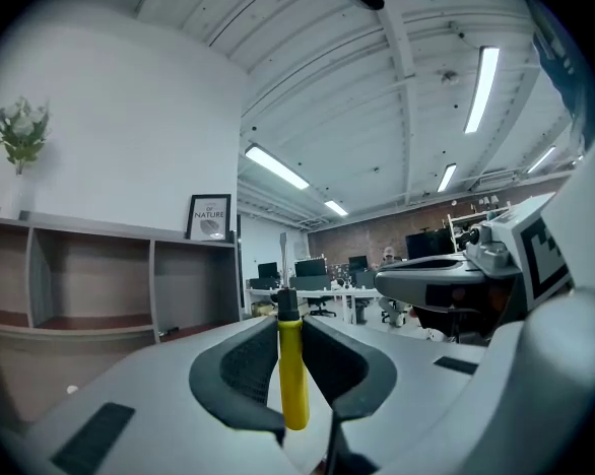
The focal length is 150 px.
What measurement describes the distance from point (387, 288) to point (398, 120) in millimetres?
2623

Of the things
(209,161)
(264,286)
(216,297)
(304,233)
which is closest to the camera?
(216,297)

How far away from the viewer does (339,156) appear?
8.102ft

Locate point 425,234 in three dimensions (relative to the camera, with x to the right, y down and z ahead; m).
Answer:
(3.669, -0.091, 3.698)

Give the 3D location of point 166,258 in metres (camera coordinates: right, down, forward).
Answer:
(-0.429, 0.067, 0.400)

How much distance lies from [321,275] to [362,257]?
2525 millimetres

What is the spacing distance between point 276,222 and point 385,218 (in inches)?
137.60

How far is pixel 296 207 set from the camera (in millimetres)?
4072

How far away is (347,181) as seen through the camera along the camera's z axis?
130.20 inches

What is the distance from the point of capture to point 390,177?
3.151m

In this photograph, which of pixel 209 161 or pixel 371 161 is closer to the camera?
pixel 209 161

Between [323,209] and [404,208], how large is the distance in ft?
8.189

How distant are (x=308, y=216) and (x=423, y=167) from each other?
330.5cm

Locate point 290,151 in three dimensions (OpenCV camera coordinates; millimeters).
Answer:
(-93, -1375, 2269)

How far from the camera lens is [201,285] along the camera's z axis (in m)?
0.487

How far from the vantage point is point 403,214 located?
4111 mm

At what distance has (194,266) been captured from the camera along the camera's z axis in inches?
18.91

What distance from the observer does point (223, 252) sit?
54.0 centimetres

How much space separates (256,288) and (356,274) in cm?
240.5

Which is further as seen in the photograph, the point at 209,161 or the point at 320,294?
the point at 320,294

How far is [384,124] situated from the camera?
1.740 m

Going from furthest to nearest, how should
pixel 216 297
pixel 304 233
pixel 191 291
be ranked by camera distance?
pixel 304 233, pixel 216 297, pixel 191 291
